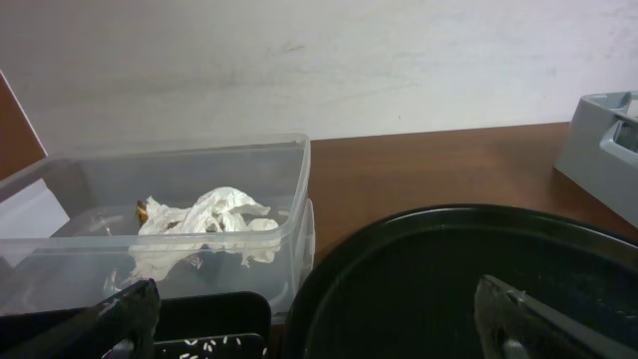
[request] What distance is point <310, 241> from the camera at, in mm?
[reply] ~361 millimetres.
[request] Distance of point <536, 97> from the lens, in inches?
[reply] ~23.1 inches.
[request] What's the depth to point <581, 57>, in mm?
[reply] ~553 millimetres.
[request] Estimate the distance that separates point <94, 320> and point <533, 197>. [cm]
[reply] ~47.0 centimetres.
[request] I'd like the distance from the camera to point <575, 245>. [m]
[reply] ~0.323 metres.
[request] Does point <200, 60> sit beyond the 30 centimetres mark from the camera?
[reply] Yep.
